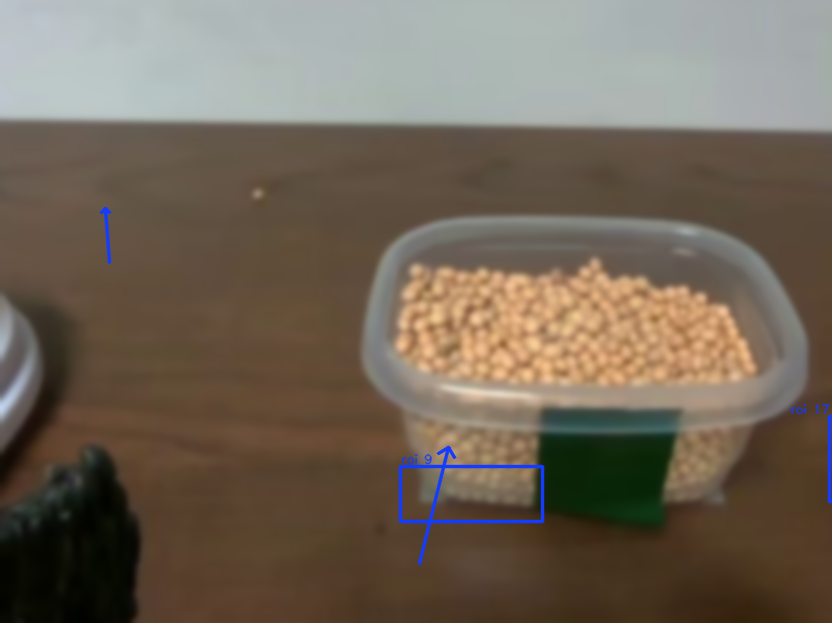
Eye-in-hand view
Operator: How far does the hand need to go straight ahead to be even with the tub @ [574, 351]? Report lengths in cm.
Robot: About 17.5 centimeters
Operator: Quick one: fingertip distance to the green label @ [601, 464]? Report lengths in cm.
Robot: About 18.4 centimeters
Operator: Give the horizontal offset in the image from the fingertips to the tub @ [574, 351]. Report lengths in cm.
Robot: 2.5 centimeters to the right
